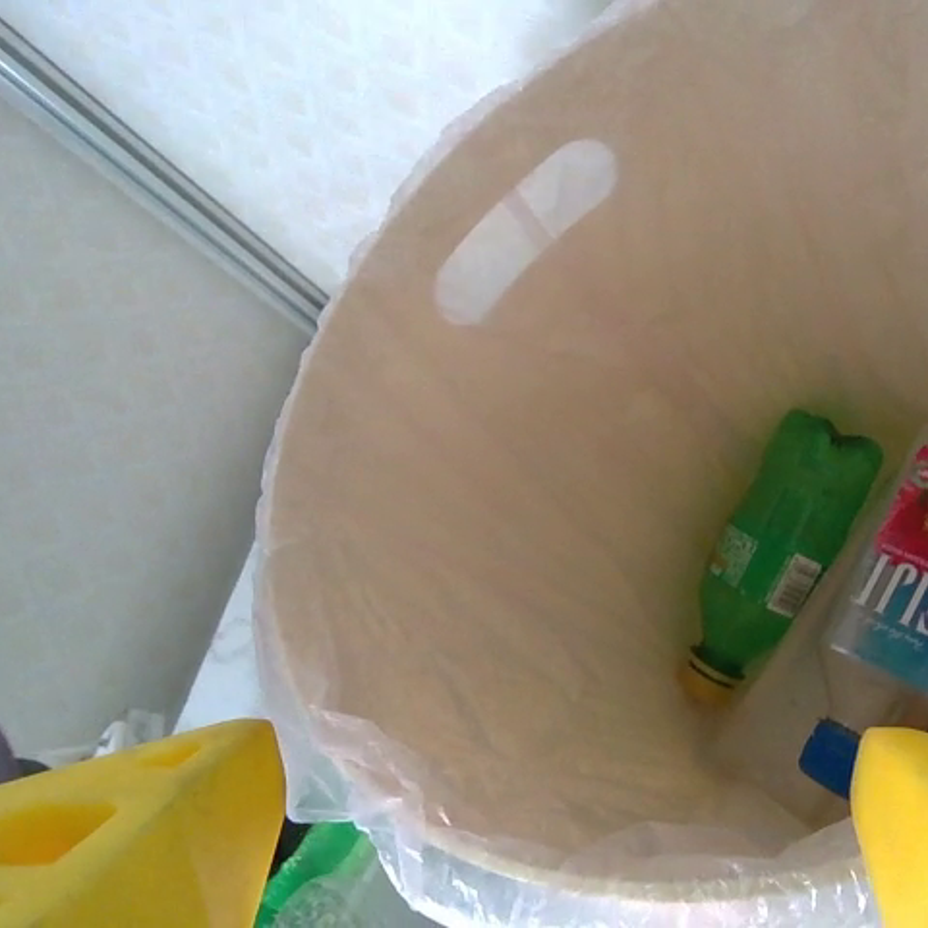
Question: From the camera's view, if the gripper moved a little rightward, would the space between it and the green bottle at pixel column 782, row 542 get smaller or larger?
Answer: Smaller.

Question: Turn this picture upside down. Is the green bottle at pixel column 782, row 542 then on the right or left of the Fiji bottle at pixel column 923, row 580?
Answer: Right.

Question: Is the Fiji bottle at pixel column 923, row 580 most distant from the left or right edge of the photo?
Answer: Left.

